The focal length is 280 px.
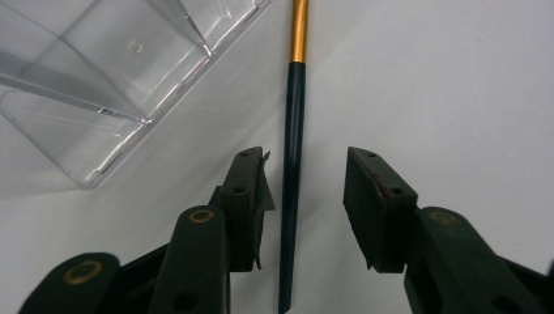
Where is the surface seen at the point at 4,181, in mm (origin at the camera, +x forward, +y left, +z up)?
(126, 122, -11)

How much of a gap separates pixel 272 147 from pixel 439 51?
87 millimetres

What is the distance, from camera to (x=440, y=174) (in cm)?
12.6

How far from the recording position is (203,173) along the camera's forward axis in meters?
0.13

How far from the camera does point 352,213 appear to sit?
9.5cm

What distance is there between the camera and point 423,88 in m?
0.13

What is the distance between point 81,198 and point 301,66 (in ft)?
0.37

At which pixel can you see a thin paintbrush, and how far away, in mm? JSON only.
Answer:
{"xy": [292, 162], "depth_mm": 122}

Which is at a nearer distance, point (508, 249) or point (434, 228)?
point (434, 228)

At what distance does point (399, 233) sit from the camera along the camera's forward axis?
0.07 m

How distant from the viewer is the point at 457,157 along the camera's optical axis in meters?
0.13

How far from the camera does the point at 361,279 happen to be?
0.408ft

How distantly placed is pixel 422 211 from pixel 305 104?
71mm

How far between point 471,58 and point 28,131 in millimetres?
202

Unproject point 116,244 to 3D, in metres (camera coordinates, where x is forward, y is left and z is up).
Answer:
(0.125, 0.071, -0.038)

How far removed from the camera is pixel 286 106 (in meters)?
0.12

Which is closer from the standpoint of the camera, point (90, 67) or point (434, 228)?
point (434, 228)
